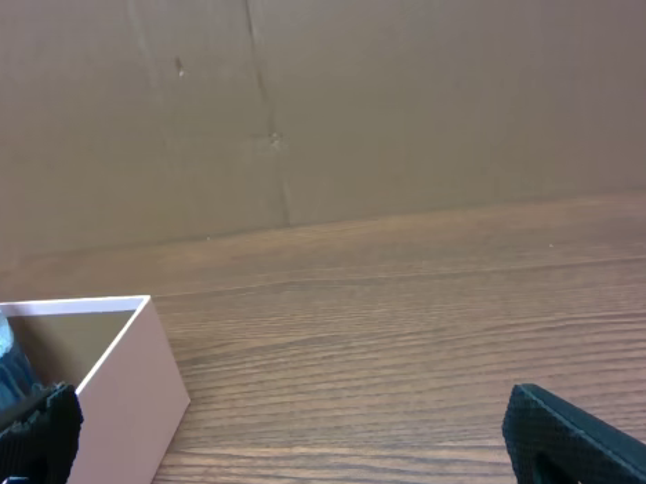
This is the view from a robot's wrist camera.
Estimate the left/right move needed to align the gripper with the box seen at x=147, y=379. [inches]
left by 3.8 inches

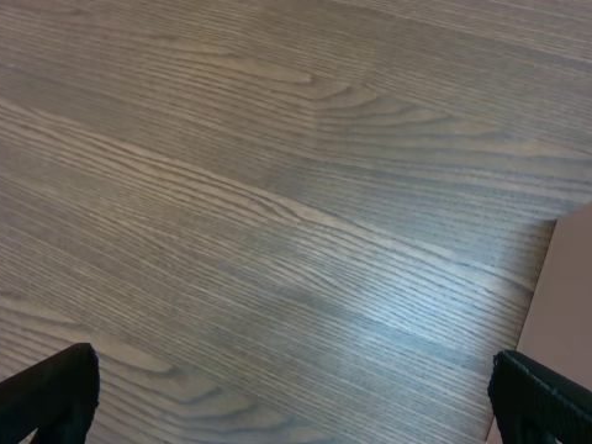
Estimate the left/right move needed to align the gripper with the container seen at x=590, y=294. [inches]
right by 6.8 inches

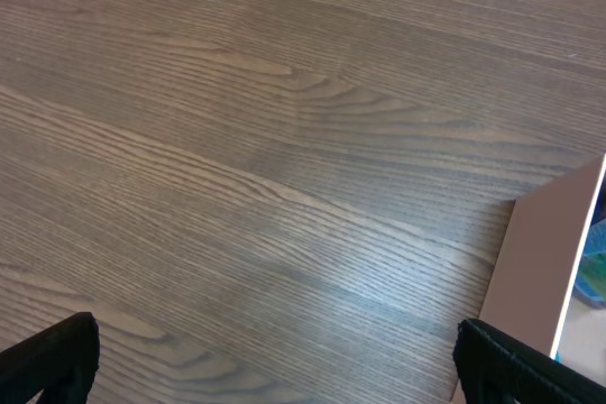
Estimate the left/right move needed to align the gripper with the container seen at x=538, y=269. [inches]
right by 6.9 inches

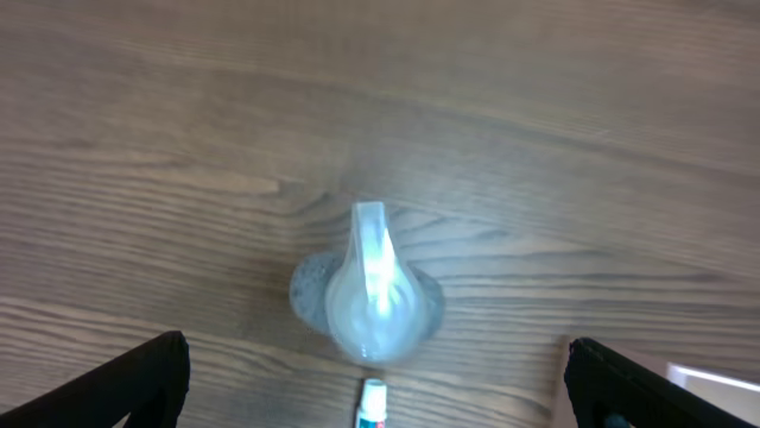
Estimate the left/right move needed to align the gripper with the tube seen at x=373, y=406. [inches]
left by 0.2 inches

